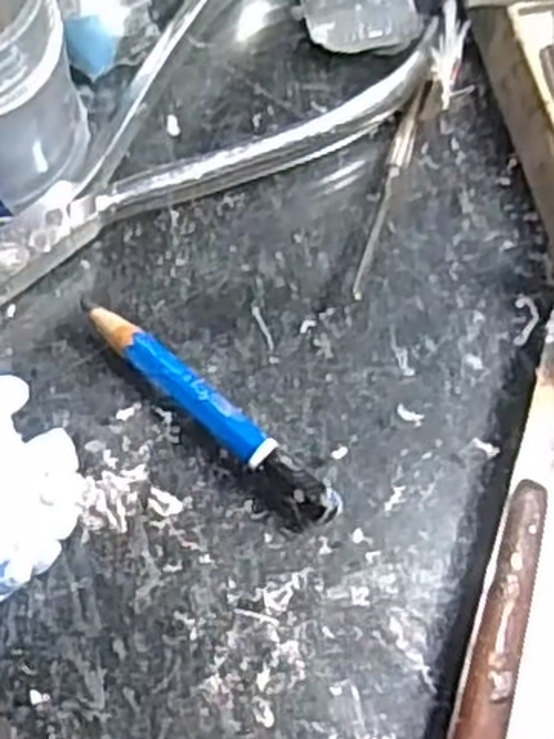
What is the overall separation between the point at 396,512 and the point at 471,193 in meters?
0.078

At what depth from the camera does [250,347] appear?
22.1cm

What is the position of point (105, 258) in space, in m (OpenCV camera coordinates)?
(-0.038, -0.024, 0.224)

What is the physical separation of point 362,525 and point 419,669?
3.1 cm

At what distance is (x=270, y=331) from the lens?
223mm

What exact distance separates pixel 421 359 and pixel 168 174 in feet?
0.222

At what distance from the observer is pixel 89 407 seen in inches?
8.29

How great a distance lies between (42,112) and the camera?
210 mm

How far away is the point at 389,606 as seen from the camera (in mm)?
203

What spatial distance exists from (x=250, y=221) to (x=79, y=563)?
86 mm

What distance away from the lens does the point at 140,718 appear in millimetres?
192

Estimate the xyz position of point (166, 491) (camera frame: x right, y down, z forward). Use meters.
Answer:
(-0.023, 0.025, 0.205)

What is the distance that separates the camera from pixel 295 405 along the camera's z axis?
0.710 feet

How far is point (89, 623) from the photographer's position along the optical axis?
197 mm

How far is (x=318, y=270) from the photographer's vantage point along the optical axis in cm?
23.1

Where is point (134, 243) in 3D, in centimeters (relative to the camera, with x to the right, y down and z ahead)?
(-3.2, -2.8, 22.5)

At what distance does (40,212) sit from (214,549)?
3.16 inches

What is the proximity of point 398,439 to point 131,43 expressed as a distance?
10.8 centimetres
